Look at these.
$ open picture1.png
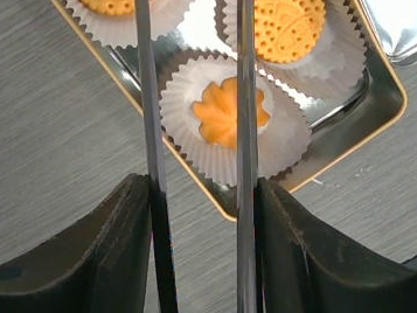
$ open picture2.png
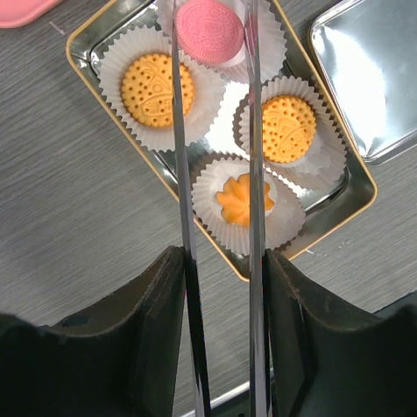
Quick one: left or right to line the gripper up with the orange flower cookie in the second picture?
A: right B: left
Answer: A
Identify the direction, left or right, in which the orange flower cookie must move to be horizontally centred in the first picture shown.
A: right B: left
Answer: B
